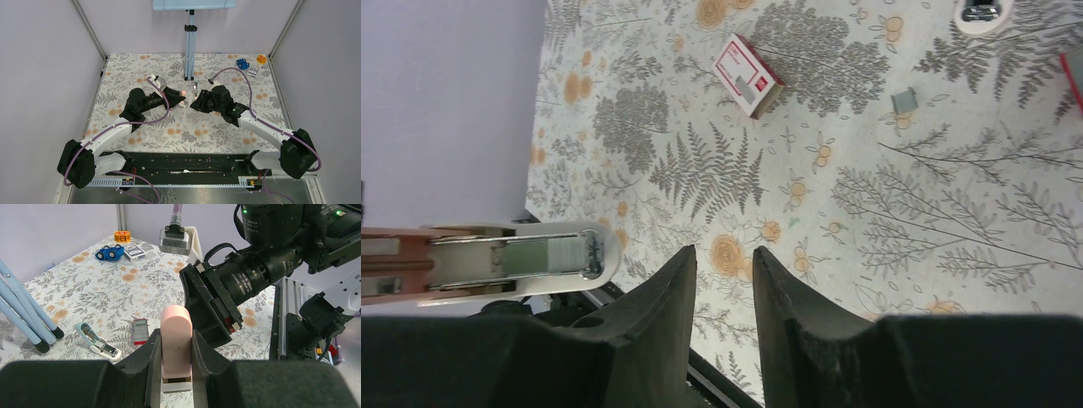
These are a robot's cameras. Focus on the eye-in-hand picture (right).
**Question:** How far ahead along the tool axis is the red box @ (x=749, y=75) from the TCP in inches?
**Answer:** 7.9 inches.

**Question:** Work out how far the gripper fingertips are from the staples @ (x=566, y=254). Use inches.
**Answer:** 2.3 inches.

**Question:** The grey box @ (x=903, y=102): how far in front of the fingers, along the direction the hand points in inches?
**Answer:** 5.1 inches.

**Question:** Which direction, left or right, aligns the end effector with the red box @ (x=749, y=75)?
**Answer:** Right.

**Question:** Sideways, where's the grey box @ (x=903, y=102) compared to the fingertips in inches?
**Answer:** Right 4.7 inches.

